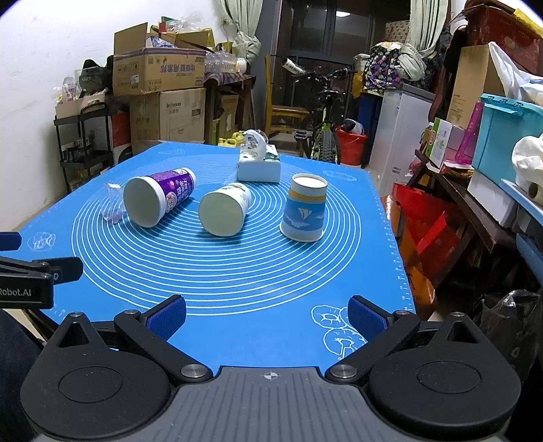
Question: the depth at point (182, 77), in mm?
Answer: 1074 mm

Question: Answer this for the image: point (195, 325) closer to the camera than point (469, 138)?
Answer: yes

Question: Please tell me the depth of point (379, 47) as seen from the camera. Report lengths in mm.
Answer: 1557 mm

Question: Which is further off, point (304, 177) or point (420, 63)?
Answer: point (420, 63)

Question: what depth is point (305, 77) at
Report lengths in mm.
Answer: 1343 mm

